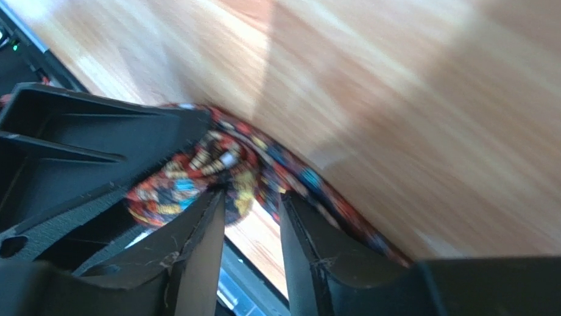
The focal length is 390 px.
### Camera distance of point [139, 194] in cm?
14.8

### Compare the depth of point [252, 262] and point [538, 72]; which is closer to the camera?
point [538, 72]

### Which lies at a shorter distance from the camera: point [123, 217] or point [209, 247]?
point [209, 247]

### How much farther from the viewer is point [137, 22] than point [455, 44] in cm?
9.5

